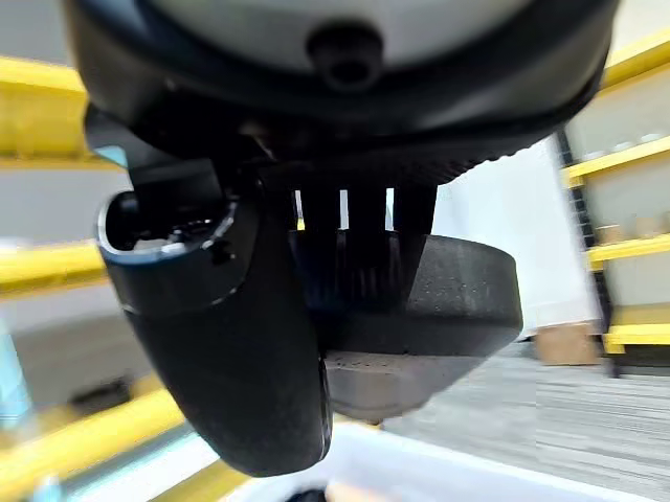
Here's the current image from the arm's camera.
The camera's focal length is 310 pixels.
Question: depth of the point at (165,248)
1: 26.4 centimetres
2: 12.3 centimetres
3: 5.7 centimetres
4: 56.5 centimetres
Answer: 3

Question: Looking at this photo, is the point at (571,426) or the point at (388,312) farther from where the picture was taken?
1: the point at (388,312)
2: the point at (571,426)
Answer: 2

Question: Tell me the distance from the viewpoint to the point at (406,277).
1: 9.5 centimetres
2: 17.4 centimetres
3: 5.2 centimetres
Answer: 1

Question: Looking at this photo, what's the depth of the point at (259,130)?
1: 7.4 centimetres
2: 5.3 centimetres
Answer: 2

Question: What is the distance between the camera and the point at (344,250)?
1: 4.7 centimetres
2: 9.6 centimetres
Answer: 2

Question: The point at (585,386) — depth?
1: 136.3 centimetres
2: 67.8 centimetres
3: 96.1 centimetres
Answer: 1

